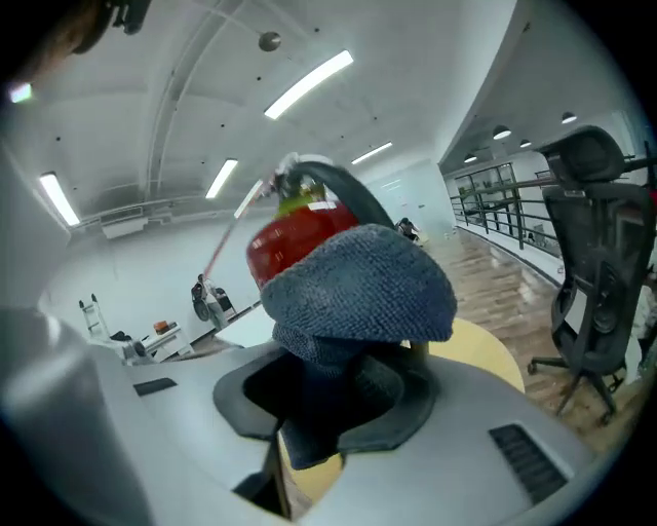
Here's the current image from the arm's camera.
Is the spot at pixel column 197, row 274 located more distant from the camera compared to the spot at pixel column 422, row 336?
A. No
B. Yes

B

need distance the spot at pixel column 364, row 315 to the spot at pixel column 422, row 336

28 mm

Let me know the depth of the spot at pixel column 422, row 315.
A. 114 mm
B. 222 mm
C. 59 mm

C

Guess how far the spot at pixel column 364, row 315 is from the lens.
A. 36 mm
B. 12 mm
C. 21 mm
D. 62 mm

D

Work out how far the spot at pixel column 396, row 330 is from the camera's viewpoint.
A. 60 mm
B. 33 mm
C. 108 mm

A

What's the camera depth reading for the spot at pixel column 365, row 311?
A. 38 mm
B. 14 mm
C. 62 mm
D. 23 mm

C

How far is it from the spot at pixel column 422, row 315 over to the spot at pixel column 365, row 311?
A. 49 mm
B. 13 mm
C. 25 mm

C

